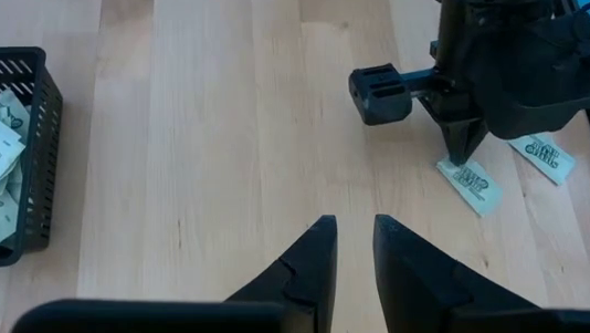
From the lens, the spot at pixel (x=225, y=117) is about 318 mm away.
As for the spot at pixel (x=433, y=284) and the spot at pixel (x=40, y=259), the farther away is the spot at pixel (x=40, y=259).
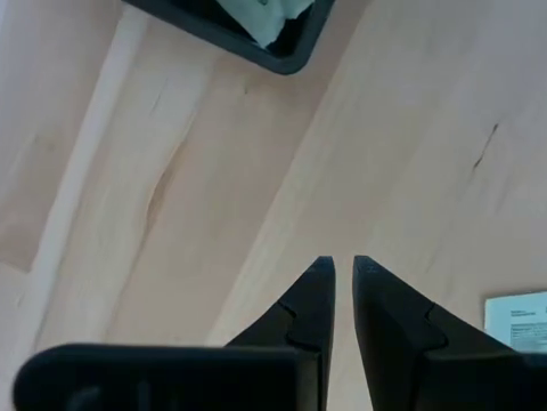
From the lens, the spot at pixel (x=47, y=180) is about 180 mm away.
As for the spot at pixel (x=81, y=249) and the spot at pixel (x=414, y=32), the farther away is the spot at pixel (x=81, y=249).
